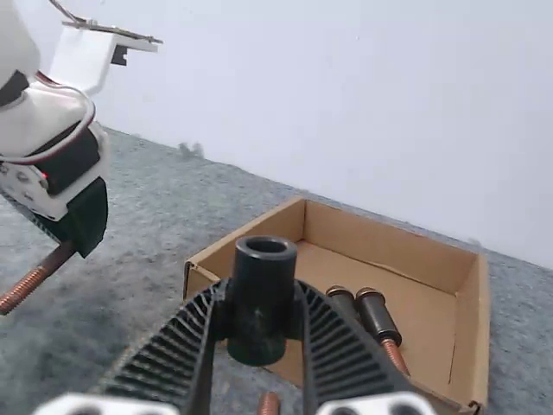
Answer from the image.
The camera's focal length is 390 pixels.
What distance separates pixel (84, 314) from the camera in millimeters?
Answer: 218 millimeters
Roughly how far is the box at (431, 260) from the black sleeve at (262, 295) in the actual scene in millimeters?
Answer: 243 millimeters
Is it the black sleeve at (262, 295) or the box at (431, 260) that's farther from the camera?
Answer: The box
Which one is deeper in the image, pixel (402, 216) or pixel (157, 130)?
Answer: Pixel (157, 130)
